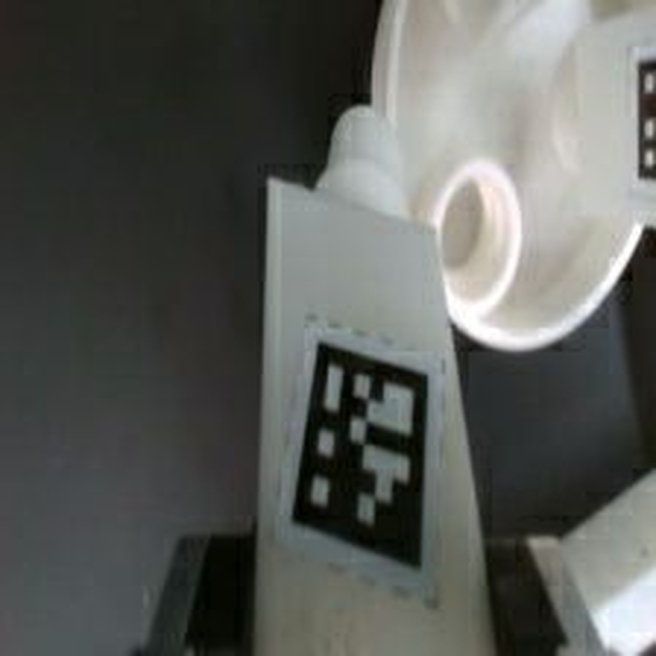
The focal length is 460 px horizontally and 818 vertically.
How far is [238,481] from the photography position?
20.0 centimetres

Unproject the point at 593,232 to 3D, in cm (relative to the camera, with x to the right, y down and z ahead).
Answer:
(10.3, -2.0, 18.4)

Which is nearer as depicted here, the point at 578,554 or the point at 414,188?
the point at 414,188

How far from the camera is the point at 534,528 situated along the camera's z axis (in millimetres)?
216

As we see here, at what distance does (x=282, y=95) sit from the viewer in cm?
18.1

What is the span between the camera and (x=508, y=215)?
16.7cm

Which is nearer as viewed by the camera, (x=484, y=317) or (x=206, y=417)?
(x=484, y=317)

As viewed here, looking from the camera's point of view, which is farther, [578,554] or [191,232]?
[578,554]

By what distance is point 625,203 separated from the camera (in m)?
0.149

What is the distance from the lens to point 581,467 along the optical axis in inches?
8.41

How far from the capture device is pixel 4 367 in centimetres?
18.5

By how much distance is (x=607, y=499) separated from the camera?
0.217 m

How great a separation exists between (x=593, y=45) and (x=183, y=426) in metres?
0.172

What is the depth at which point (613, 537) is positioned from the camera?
206 millimetres

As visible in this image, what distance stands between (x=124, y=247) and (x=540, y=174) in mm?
166

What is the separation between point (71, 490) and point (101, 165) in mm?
78

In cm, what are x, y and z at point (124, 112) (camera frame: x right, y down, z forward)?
(-7.9, -4.5, 17.7)

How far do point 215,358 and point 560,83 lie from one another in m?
0.149

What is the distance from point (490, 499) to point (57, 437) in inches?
7.38

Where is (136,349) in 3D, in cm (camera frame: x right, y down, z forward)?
(-8.0, 0.6, 18.9)

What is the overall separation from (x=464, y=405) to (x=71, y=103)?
173 mm
